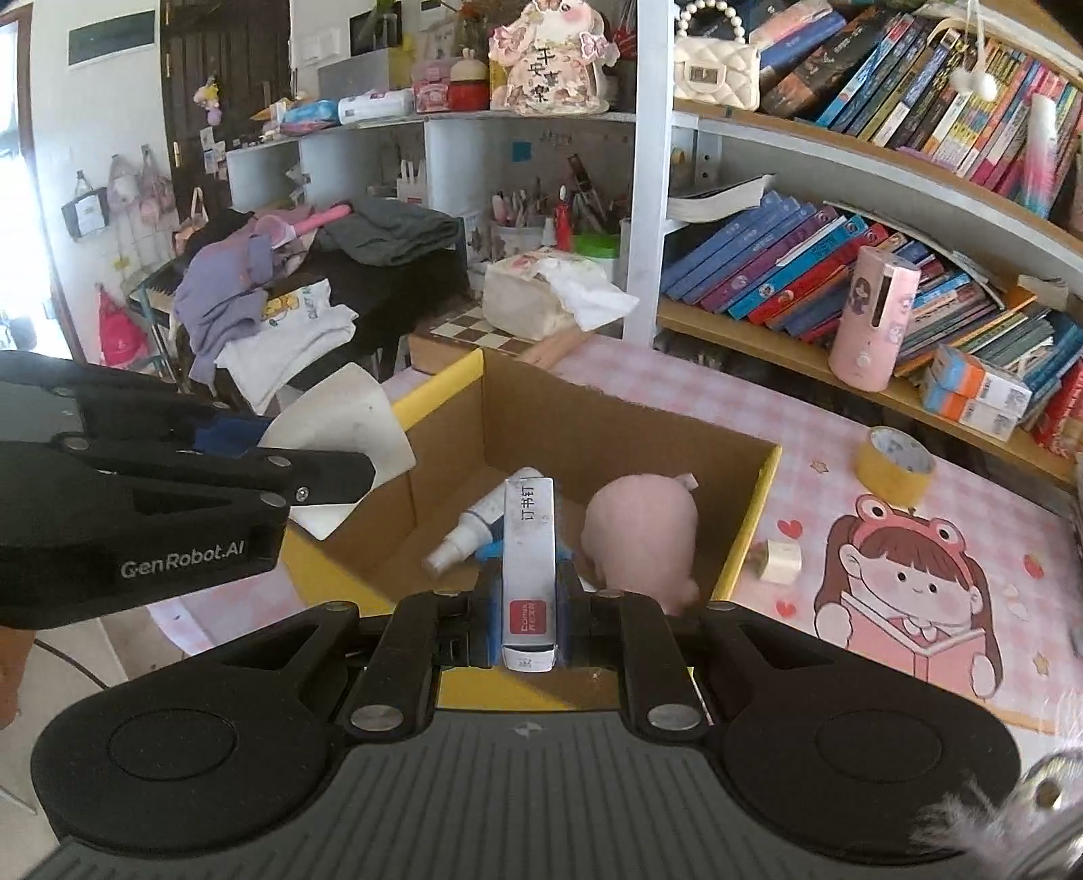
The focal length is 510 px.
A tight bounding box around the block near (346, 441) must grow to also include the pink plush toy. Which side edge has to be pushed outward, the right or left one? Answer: right
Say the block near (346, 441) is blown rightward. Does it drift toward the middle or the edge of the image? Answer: the middle
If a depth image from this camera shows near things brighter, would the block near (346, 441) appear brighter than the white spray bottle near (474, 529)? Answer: yes
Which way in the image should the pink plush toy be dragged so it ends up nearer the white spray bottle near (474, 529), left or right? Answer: left
